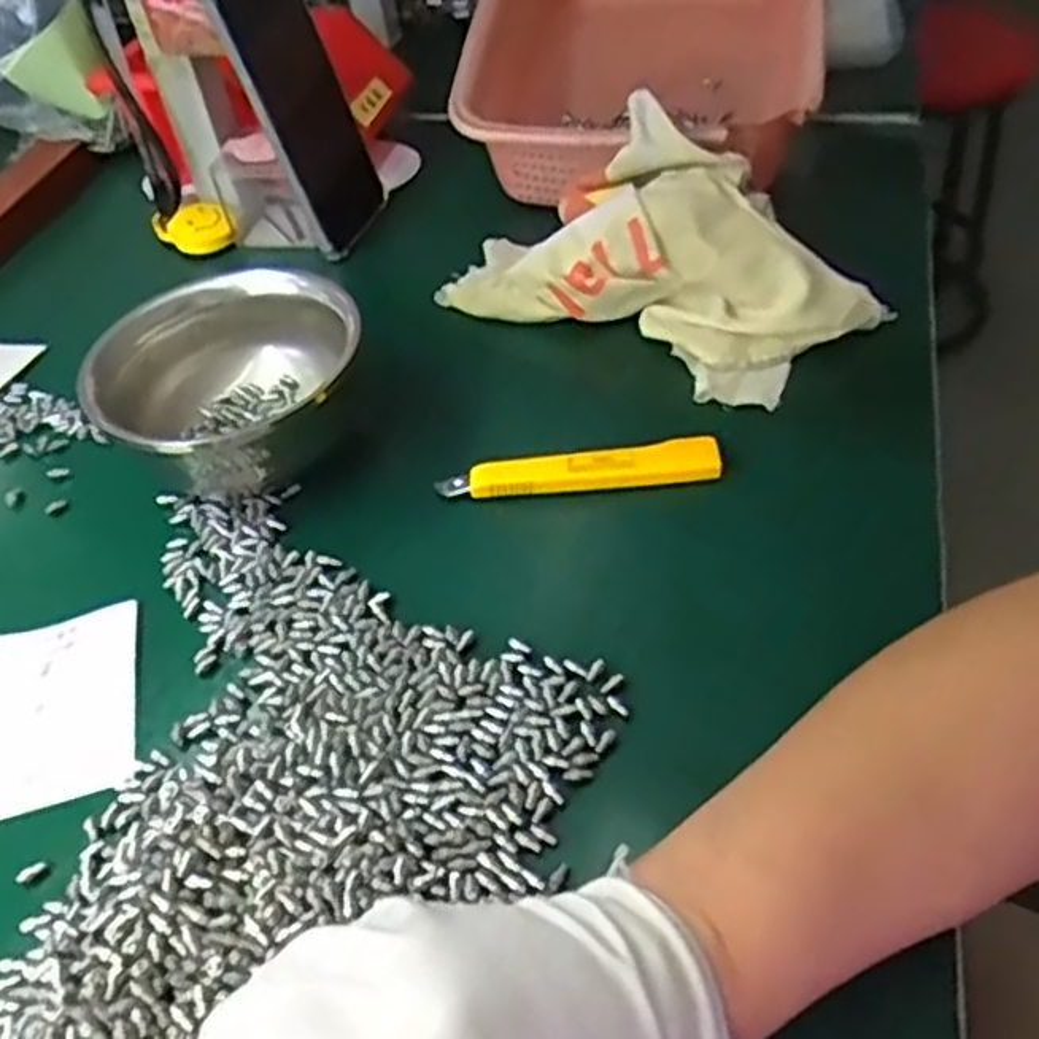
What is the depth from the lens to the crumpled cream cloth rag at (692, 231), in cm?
50.5
